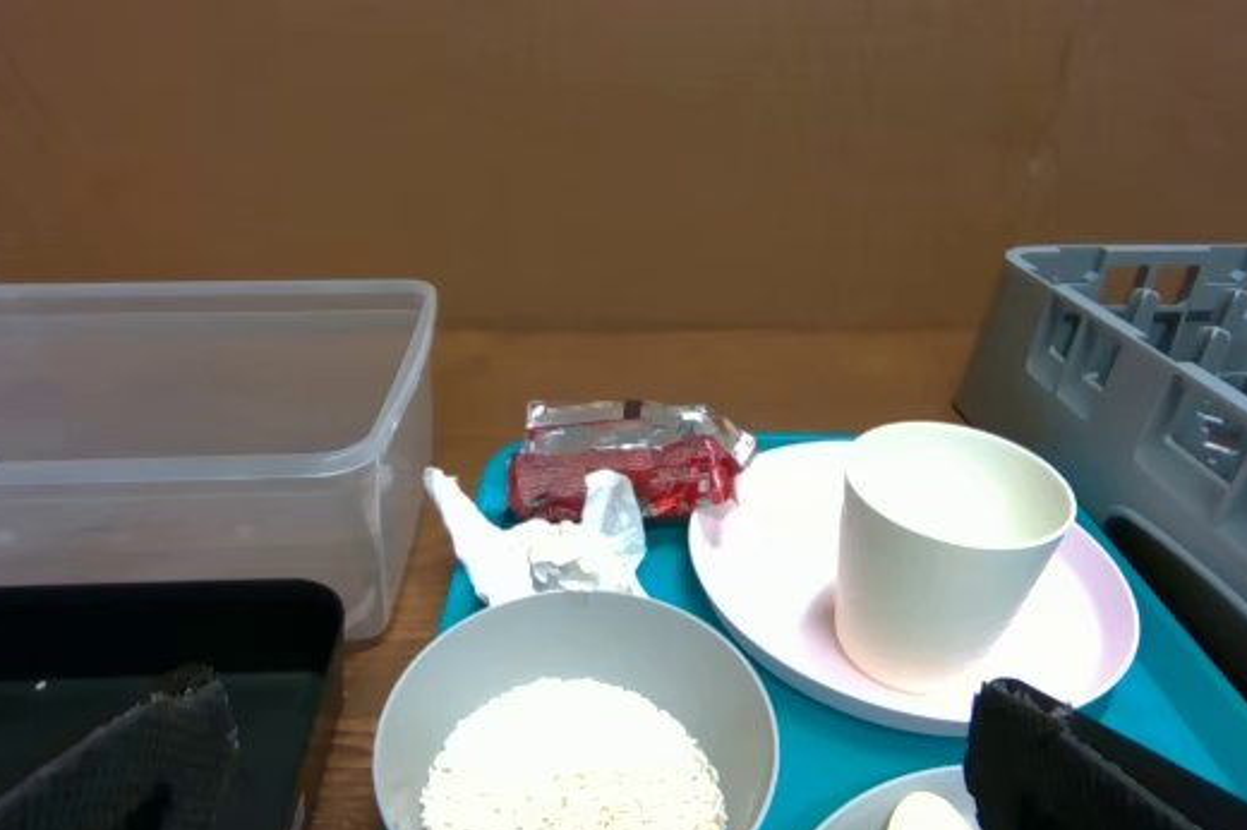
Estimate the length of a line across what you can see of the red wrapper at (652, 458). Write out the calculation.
Actual span ≈ 11.5 cm
Edge pixels: (510, 462), (750, 456)
Span in the image = sqrt((750 - 510)^2 + (462 - 456)^2) = 240 px
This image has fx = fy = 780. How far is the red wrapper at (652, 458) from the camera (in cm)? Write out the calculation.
Depth = focal length * actual span / span in the image = 780 * 11.5 / 240 = 37.4 cm
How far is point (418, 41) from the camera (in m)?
0.52
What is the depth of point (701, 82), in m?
0.54
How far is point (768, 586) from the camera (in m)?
0.35
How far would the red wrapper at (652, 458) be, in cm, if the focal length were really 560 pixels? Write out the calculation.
Depth = focal length * actual span / span in the image = 560 * 11.5 / 240 = 26.8 cm
